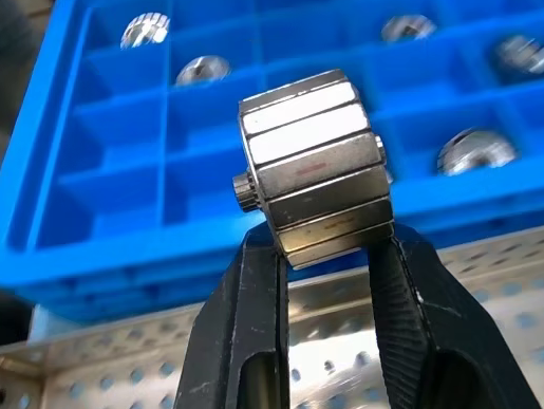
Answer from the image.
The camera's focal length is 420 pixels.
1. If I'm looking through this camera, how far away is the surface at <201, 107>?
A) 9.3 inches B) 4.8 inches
A) 9.3 inches
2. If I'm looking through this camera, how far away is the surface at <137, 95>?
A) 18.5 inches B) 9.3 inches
B) 9.3 inches
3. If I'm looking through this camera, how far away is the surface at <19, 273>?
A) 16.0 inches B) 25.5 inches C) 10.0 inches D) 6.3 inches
D) 6.3 inches
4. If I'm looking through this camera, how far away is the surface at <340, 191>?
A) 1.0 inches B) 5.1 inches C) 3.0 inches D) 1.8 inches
C) 3.0 inches
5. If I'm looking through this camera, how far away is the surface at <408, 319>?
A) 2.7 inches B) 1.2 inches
A) 2.7 inches
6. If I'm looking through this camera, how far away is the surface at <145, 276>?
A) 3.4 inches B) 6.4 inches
B) 6.4 inches
